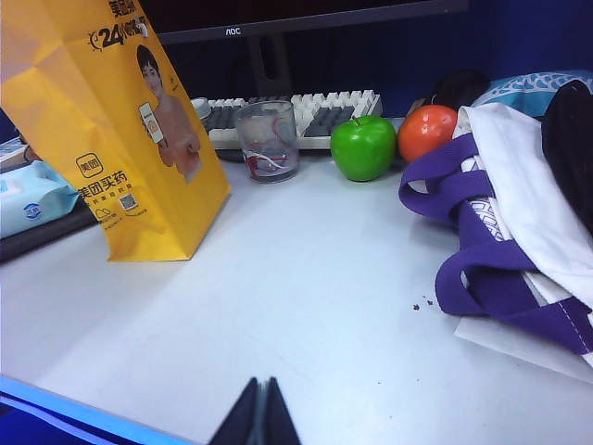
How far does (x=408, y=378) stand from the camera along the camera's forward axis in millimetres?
270

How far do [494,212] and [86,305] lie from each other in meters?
0.36

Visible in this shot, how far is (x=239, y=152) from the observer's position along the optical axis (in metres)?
0.64

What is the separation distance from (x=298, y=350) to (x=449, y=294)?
0.371 feet

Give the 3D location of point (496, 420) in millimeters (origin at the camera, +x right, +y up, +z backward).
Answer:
(109, -112, -238)

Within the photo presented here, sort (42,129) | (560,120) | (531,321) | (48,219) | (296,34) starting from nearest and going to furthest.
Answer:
(531,321), (42,129), (560,120), (48,219), (296,34)

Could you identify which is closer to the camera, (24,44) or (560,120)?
(24,44)

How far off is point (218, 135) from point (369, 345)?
449 mm

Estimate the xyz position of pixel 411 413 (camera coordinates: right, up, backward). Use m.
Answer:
(0.065, -0.113, -0.250)

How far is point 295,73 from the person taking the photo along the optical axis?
727mm

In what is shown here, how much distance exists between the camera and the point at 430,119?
0.47 meters

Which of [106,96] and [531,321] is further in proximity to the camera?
[106,96]

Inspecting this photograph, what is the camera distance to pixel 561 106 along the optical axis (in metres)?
0.42

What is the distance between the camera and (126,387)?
297 millimetres

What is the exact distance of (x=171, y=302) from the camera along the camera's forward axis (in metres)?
0.37

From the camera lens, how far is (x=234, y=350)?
0.31 meters

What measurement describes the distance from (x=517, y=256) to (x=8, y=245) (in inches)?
19.92

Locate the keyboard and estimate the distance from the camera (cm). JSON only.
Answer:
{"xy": [315, 107], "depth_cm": 64.8}
